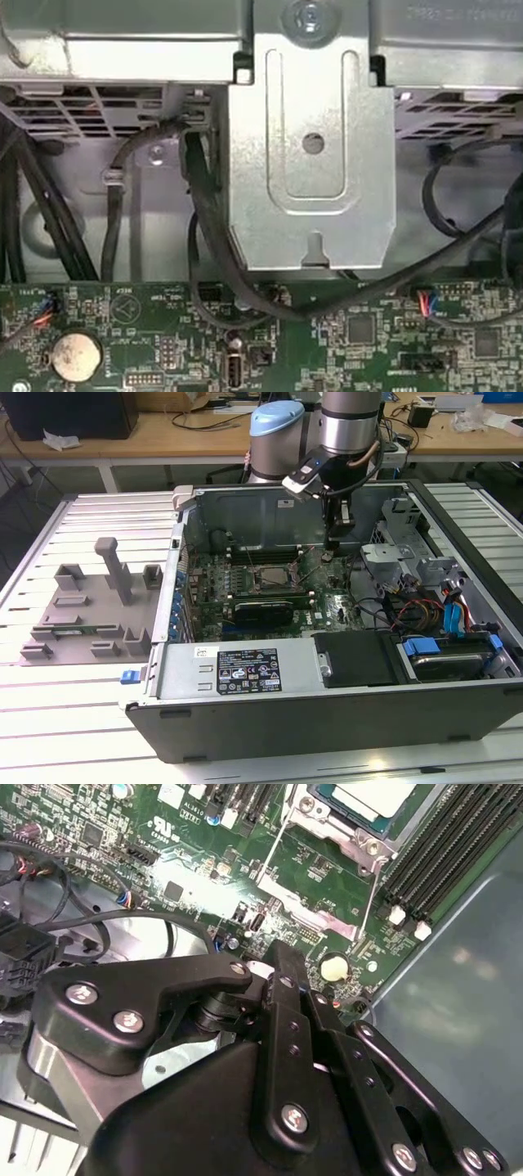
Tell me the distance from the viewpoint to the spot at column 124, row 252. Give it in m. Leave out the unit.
0.24
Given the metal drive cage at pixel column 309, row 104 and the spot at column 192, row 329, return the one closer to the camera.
metal drive cage at pixel column 309, row 104
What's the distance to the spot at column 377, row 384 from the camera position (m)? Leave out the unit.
0.24
